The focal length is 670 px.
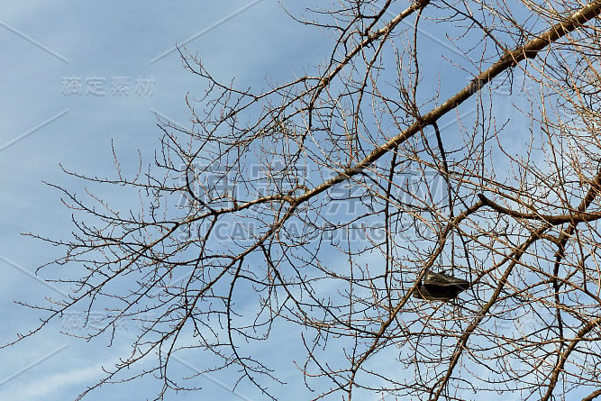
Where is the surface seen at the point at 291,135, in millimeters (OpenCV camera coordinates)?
(-81, -584, 6015)

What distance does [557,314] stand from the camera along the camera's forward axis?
557cm

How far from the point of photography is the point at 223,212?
5579 millimetres

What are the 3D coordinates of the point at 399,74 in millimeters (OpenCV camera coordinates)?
(719, -915, 4833)

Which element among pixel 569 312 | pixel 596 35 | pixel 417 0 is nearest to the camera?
pixel 569 312

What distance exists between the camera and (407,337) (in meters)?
5.13

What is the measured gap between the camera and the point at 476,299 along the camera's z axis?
208 inches

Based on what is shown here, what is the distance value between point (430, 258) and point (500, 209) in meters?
0.71

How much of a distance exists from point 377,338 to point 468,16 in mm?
2770

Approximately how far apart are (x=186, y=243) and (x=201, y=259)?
18cm

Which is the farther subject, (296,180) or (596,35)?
(296,180)

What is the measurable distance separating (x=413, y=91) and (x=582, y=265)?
1876mm

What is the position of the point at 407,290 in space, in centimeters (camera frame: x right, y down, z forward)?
(82, 69, 507)

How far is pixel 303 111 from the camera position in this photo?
6197 millimetres

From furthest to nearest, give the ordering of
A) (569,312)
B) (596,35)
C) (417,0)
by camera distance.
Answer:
(417,0) → (596,35) → (569,312)

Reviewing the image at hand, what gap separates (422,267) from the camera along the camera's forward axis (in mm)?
5093

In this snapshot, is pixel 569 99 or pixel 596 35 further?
pixel 596 35

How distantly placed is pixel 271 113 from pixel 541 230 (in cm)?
266

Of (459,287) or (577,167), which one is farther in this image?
(459,287)

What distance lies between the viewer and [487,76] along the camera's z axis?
5.85 m

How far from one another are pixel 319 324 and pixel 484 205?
1536 mm

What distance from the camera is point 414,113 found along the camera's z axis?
15.9 feet

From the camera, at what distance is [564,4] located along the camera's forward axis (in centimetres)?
534
